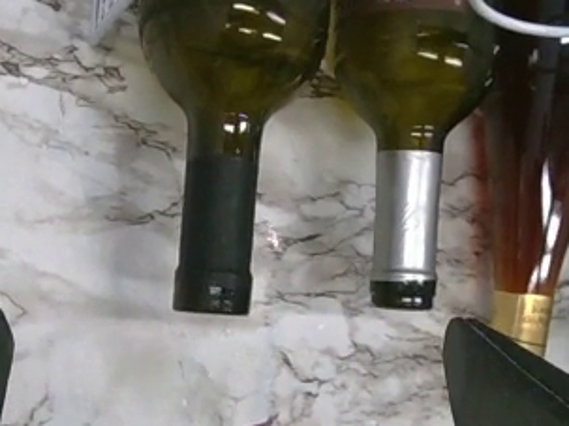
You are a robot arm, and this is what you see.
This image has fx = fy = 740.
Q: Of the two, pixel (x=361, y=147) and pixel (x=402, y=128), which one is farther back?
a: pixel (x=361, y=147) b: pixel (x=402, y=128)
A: a: pixel (x=361, y=147)
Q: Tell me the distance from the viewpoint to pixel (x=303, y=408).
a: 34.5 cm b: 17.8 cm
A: a: 34.5 cm
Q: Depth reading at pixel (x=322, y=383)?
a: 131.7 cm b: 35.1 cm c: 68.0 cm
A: b: 35.1 cm
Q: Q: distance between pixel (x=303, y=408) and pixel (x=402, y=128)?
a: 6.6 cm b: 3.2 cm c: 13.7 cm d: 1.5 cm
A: c: 13.7 cm
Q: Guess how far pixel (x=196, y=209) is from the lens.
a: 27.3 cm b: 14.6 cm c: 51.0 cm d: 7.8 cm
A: a: 27.3 cm
